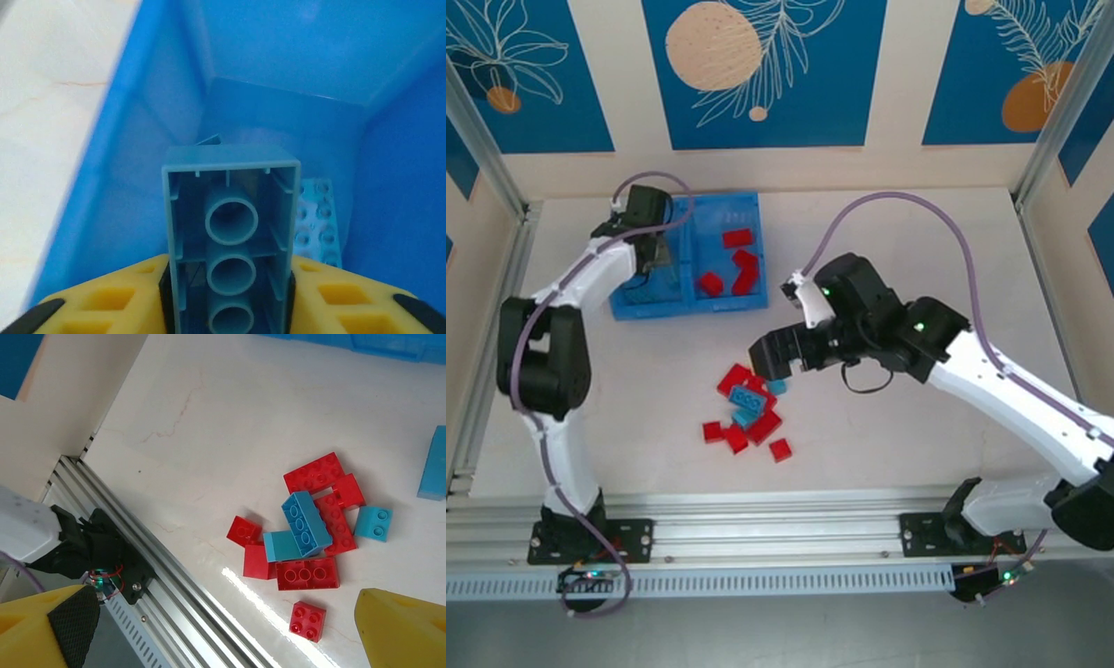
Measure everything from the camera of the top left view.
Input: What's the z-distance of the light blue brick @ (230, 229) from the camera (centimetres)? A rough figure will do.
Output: 8 centimetres
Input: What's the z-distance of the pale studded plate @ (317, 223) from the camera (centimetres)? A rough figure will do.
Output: 18 centimetres
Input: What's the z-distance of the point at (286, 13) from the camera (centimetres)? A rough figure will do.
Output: 15 centimetres
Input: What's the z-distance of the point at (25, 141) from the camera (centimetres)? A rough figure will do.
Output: 23 centimetres
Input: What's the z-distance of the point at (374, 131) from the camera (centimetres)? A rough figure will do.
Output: 19 centimetres
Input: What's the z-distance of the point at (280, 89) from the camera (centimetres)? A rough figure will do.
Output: 22 centimetres
